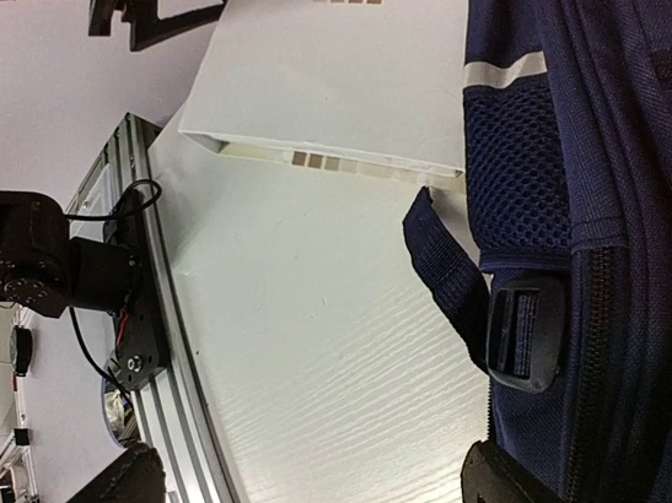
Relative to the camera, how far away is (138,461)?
77 mm

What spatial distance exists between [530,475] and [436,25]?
0.621 feet

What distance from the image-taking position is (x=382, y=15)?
192mm

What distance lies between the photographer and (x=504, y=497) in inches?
2.99

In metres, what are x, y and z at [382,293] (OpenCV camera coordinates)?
(0.026, 0.023, 0.233)

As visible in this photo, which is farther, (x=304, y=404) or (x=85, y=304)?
(x=85, y=304)

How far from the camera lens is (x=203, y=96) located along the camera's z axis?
21.9 cm

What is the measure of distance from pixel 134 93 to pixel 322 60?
309mm

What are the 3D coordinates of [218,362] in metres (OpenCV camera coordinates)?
(-0.087, 0.083, 0.300)

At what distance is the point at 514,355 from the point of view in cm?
12.0

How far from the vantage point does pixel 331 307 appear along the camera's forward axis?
0.824ft

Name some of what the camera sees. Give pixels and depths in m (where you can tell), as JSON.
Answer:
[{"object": "strap", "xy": [442, 265], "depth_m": 0.195}, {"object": "mesh pocket", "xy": [522, 166]}, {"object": "black buckle", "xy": [525, 333], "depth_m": 0.118}]

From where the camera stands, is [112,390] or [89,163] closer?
[112,390]

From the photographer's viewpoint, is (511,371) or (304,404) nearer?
(511,371)

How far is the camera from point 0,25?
0.268 metres

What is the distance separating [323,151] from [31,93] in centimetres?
37.1

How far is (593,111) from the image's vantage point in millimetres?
101

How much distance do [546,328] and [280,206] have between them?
0.704ft
